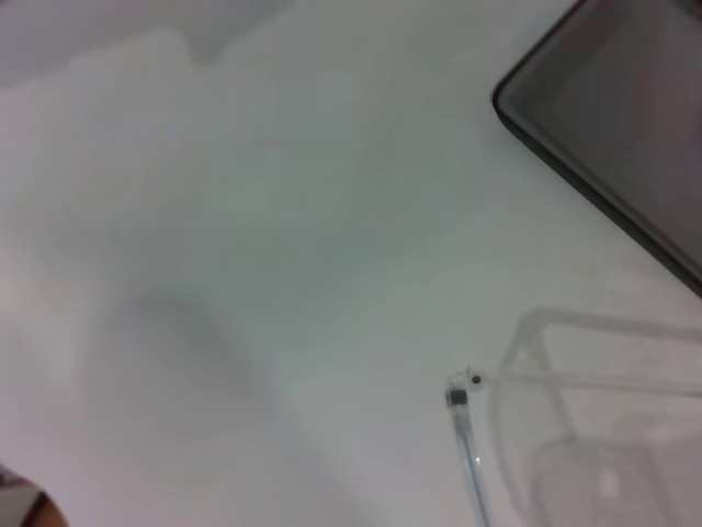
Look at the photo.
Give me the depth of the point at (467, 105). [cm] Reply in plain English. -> The camera sees the point at (467, 105) at a depth of 24.9 centimetres.
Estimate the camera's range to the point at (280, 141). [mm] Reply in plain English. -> Seen from the camera, the point at (280, 141) lies at a depth of 278 millimetres.
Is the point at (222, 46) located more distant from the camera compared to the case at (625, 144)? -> yes
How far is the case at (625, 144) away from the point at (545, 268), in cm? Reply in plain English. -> The actual distance between the case at (625, 144) and the point at (545, 268) is close to 4.8 centimetres.
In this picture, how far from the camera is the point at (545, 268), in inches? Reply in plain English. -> The depth of the point at (545, 268) is 9.0 inches.
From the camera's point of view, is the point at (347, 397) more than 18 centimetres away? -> yes
